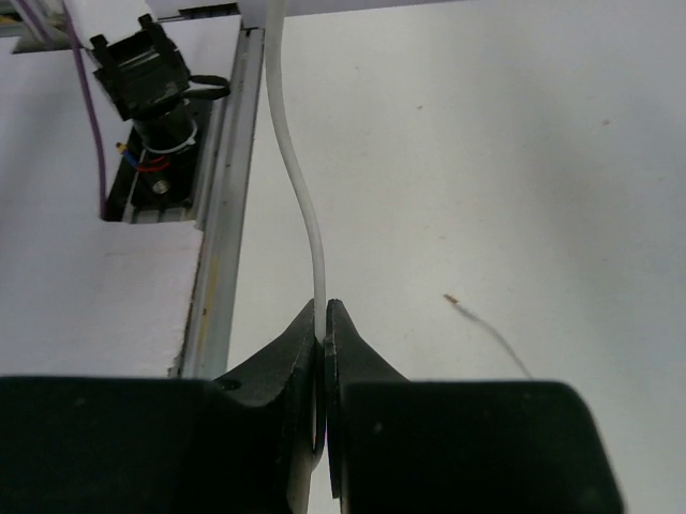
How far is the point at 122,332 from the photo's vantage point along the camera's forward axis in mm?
384

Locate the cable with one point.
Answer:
[300,182]

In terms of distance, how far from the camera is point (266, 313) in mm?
384

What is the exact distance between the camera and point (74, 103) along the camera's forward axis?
0.58 meters

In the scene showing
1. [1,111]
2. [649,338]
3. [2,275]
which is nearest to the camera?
[649,338]

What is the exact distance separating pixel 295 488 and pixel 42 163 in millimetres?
606

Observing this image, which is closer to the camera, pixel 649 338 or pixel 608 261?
pixel 649 338

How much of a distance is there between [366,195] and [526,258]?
0.17 m

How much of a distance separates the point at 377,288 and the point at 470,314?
85 millimetres

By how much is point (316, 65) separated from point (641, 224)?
444 mm

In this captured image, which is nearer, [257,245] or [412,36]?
[257,245]

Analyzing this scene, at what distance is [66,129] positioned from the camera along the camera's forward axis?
1.815 ft

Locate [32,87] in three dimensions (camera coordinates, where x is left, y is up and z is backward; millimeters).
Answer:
(459, 260, -613)

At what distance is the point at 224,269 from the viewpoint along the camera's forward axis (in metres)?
0.42

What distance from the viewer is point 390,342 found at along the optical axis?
36.0 cm

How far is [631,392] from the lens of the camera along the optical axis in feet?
1.06

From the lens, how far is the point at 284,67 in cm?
58.8

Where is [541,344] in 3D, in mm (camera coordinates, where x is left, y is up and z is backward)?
(-166, -68, -349)
